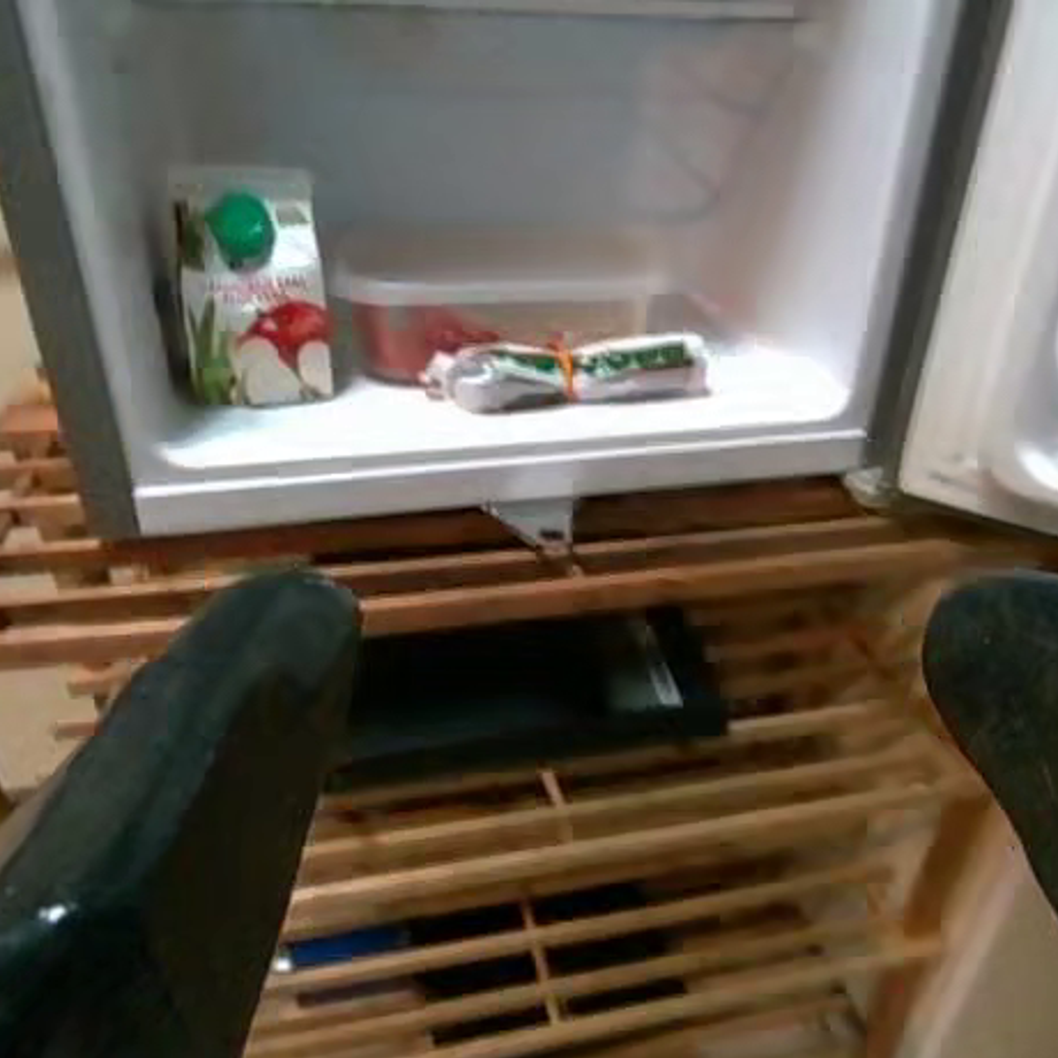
For grasp planning: is the width of the juice carton located at column 244, row 281 more than 3 centimetres? (Y/N) Y
I need the wrapped green packet at the juice carton located at column 244, row 281. Do I move it left or right in the picture? Left
